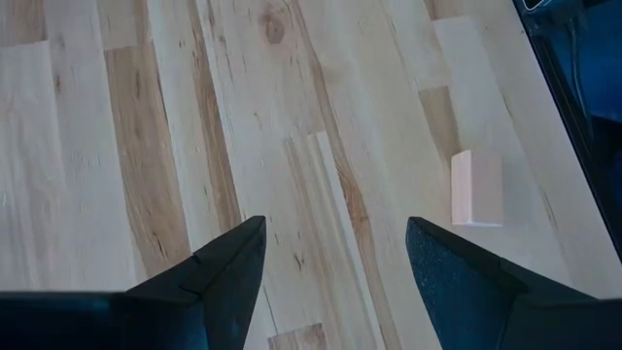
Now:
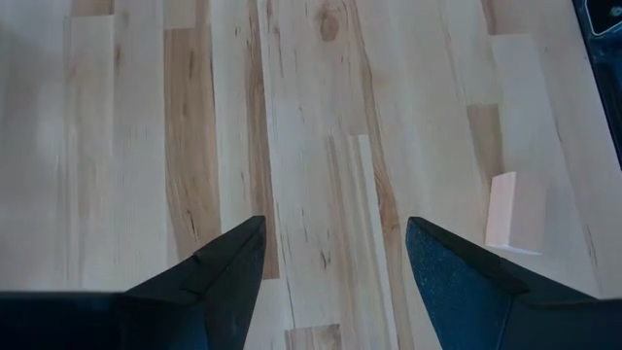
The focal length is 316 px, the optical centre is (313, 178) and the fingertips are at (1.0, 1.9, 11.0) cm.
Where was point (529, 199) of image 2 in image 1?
[486, 174]
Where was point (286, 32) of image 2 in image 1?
[232, 39]
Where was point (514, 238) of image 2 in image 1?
[477, 214]
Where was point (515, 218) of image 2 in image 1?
[475, 194]
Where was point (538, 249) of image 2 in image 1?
[500, 221]
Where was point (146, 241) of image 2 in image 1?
[112, 270]
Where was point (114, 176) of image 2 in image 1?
[70, 209]
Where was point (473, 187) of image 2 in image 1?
[434, 169]
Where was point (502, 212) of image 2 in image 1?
[463, 190]
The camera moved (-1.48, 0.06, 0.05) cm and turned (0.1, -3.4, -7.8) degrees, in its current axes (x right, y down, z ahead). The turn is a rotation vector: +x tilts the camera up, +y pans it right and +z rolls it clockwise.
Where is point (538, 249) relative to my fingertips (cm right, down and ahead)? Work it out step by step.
In image 1: (500, 221)
Lens distortion: small
Without the rotation = (500, 221) rotated by (-0.1, 3.4, 7.8) degrees = (518, 250)
Parallax in x = 518 - 538 = -20 px
Pixels from centre = 518 - 313 = 205 px
Depth = (focal length * move right - pixels from centre * move ahead) / parallax = (316 * (-1.48) - 205 * 0.05) / (-20) = (-467.68 - 10.25) / (-20) = -477.93 / (-20) = 23.9 cm
Right of the camera ~ 17.3 cm
Down from the camera ~ 5.5 cm
Offset = (right, down, depth) - fingertips = (17.3, 5.5, 23.9) - (1.0, 1.9, 11.0) = (16.3, 3.6, 12.9) cm
Between the fingers? no
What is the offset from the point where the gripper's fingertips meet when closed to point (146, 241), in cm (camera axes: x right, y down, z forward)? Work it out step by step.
In image 1: (112, 270)
Lens distortion: small
Without the rotation = (112, 270) rotated by (-0.1, 3.4, 7.8) degrees = (127, 241)
Parallax in x = 127 - 146 = -19 px
Pixels from centre = 127 - 313 = -186 px
Depth = (focal length * move right - pixels from centre * move ahead) / parallax = (316 * (-1.48) - (-186) * 0.05) / (-19) = (-467.68 - (-9.3)) / (-19) = -458.38 / (-19) = 24.1 cm
Right of the camera = (x - centre x) * depth / focal length = (146 - 313) * 24.1 / 316 = -12.7 cm
Down from the camera = (y - centre y) * depth / focal length = (241 - 178) * 24.1 / 316 = 4.8 cm
Offset = (right, down, depth) - fingertips = (-12.7, 4.8, 24.1) - (1.0, 1.9, 11.0) = (-13.7, 2.9, 13.1) cm
Between the fingers? no
